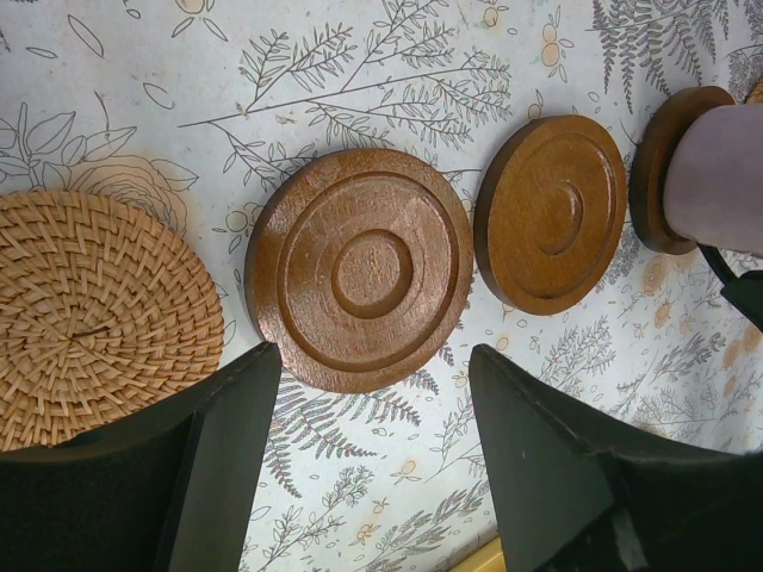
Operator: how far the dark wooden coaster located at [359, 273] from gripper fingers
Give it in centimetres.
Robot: About 6.2cm.
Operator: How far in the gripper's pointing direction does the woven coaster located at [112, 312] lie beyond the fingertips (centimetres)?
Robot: About 1.6cm.
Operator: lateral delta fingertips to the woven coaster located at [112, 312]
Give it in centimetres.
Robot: Left: 9.1cm.
